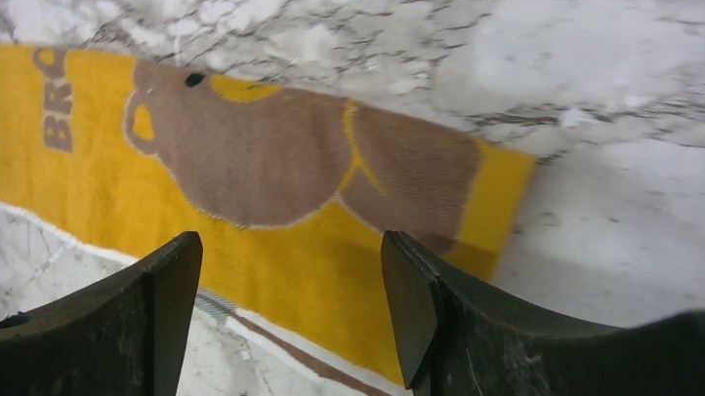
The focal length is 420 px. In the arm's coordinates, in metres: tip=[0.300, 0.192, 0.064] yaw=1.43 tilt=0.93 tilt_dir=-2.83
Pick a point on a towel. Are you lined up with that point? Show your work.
Towel: at (143, 149)
Spot straight below the gripper: (344, 222)
Offset right in the image ≈ -0.129 m
Offset up in the image ≈ 0.033 m
Image right, in the arm's axes = (cos(yaw), sin(yaw)) = (cos(1.43), sin(1.43)) = (0.140, 0.990)
Image up, in the arm's axes = (-sin(yaw), cos(yaw)) = (-0.990, 0.140)
Move = offset right * image right + offset up * image up = -0.129 * (0.140, 0.990) + 0.033 * (-0.990, 0.140) = (-0.051, -0.123) m
New position = tip + move = (0.300, 0.192) + (-0.051, -0.123) = (0.249, 0.069) m
Length of the move = sqrt((-0.051)^2 + (-0.123)^2) = 0.133 m
Lined up (within 0.02 m)? 0.133 >= 0.02, so no
